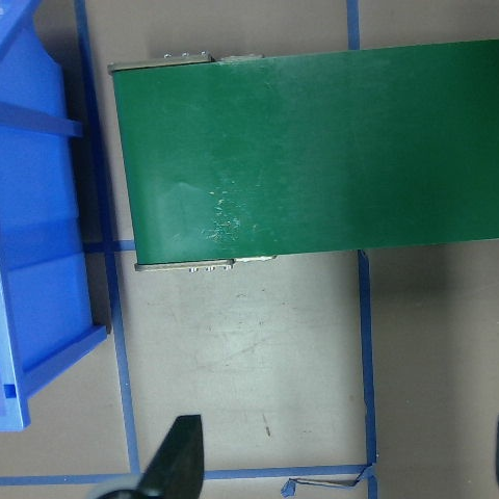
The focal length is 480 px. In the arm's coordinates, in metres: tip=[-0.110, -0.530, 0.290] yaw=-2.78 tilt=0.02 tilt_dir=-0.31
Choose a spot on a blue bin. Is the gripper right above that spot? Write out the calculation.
Blue bin: at (37, 330)
Where the gripper would land: (337, 280)
Offset right in the picture ≈ -0.235 m
Offset up in the picture ≈ -0.019 m
Picture right, in the arm's axes = (cos(yaw), sin(yaw)) = (cos(-2.78), sin(-2.78)) = (-0.935, -0.354)
Picture up, in the arm's axes = (-sin(yaw), cos(yaw)) = (0.354, -0.935)
Move = offset right × picture right + offset up × picture up = -0.235 × (-0.935, -0.354) + (-0.019) × (0.354, -0.935) = (0.213, 0.101) m
Target = tip + move = (-0.110, -0.530) + (0.213, 0.101) = (0.103, -0.429) m
Length of the move = √(0.213² + 0.101²) = 0.236 m
Lined up (within 0.02 m)? 0.236 ≥ 0.02, so no
